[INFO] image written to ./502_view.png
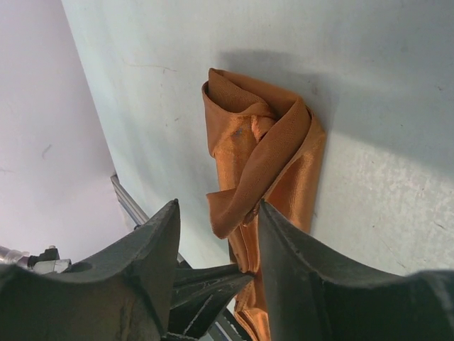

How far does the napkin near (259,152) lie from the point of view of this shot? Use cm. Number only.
15.8
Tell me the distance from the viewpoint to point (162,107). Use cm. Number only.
32.6
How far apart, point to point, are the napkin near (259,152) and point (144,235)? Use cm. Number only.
8.0
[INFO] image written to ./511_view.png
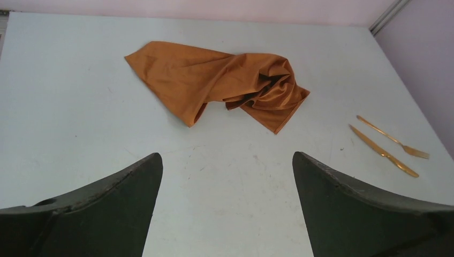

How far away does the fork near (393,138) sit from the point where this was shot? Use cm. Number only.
64.0
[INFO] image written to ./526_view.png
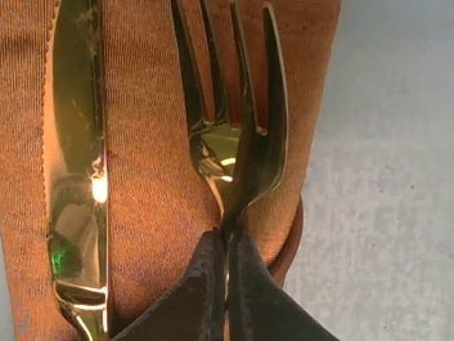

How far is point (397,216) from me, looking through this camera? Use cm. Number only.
16.3
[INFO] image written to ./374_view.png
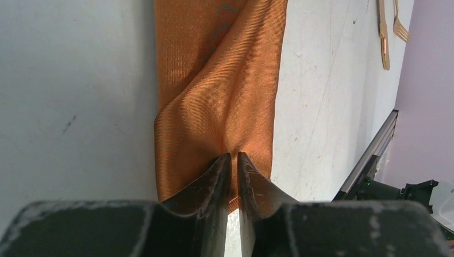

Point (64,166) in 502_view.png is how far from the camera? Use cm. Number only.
69.8
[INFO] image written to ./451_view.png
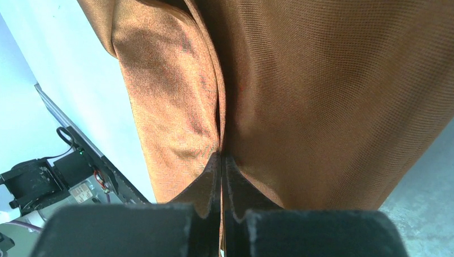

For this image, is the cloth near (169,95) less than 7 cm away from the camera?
no
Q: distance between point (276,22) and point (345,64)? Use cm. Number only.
2.7
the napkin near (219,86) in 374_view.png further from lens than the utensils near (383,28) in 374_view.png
no
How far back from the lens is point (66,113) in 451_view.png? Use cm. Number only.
51.1
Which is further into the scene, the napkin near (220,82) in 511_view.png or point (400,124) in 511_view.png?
point (400,124) in 511_view.png
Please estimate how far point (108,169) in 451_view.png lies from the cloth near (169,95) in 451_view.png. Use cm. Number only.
37.0
